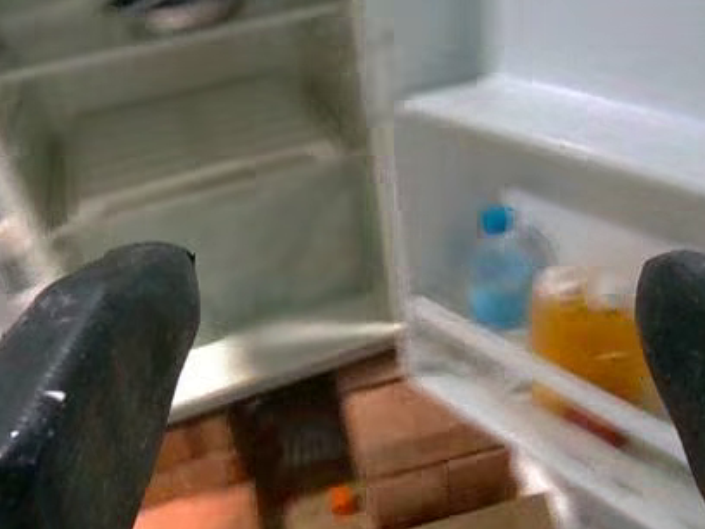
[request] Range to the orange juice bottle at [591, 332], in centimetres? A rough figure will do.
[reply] 60 centimetres
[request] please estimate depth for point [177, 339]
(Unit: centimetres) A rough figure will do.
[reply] 10 centimetres
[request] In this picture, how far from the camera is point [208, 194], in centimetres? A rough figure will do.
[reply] 84 centimetres
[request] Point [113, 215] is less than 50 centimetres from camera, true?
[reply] no
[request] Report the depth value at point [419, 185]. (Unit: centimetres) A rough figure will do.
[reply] 64 centimetres
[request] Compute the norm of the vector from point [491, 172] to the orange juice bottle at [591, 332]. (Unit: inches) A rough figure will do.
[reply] 7 inches
